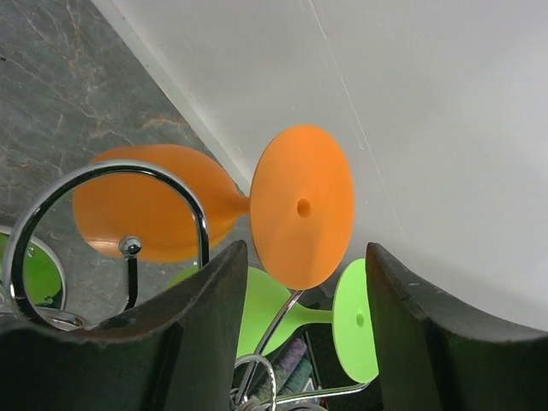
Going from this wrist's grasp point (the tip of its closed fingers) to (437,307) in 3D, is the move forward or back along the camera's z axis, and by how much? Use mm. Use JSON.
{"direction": "back", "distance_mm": 68}

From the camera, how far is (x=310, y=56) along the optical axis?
42.0cm

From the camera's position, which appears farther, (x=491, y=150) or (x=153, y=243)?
(x=491, y=150)

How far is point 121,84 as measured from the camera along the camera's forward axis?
1.535ft

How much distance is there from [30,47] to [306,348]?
0.597m

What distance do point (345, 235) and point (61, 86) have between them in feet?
1.218

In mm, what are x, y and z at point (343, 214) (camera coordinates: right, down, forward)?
(36, 5, 189)

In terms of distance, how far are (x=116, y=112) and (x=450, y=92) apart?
1.268ft

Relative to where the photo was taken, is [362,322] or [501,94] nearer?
[362,322]

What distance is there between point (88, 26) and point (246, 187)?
31.9 cm

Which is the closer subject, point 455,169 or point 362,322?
point 362,322

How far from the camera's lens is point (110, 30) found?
1.493 ft

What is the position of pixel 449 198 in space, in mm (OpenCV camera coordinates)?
(252, -11, 508)

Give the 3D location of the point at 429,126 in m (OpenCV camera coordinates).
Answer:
(0.187, -0.095, 0.427)

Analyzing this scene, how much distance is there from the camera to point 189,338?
7.8cm

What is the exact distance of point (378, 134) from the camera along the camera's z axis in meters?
0.469

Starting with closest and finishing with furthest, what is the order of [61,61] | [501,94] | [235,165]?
1. [501,94]
2. [61,61]
3. [235,165]

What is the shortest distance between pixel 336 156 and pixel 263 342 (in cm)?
15.9

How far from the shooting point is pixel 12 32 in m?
0.380

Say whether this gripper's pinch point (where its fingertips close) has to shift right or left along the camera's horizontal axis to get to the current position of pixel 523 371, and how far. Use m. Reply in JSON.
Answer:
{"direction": "right", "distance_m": 0.017}

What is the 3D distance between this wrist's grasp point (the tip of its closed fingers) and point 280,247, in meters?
0.015

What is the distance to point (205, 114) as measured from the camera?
0.569 metres

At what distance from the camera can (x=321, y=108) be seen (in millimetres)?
473

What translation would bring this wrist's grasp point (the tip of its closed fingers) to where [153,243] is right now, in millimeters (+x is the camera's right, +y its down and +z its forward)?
(-84, 3, 77)

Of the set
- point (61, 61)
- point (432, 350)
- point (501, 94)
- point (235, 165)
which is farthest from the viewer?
point (235, 165)

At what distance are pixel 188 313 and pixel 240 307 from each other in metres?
0.050

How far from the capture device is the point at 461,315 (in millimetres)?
75
